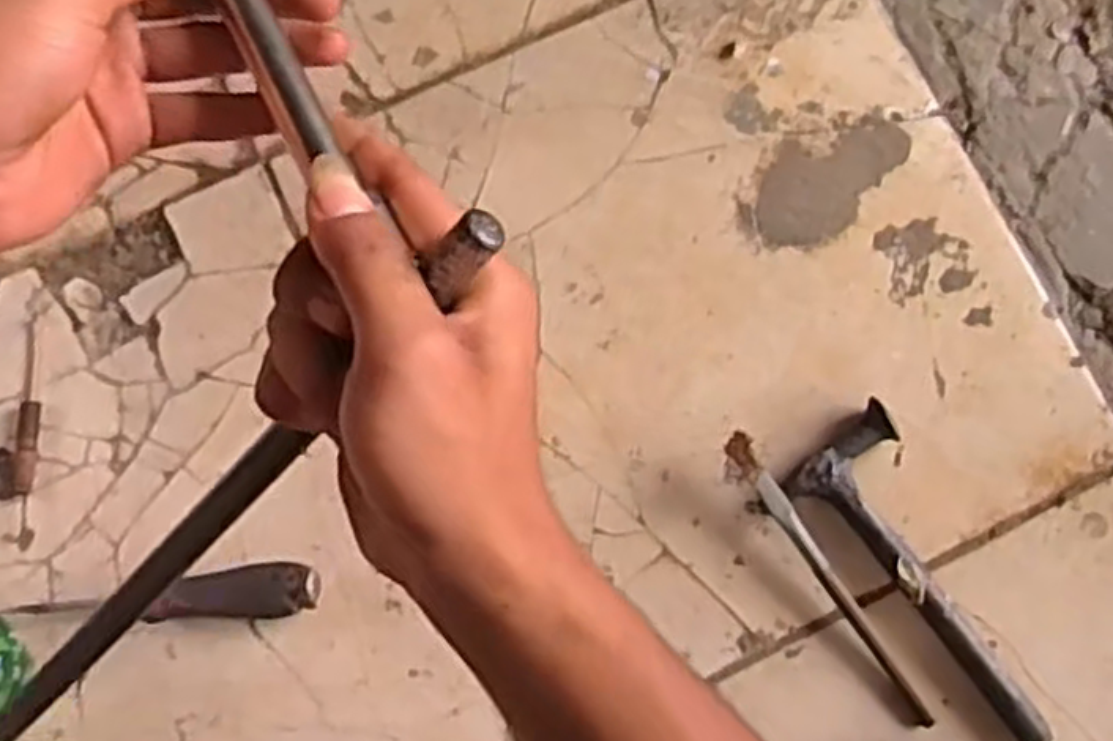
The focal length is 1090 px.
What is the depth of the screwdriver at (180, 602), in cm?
60.8
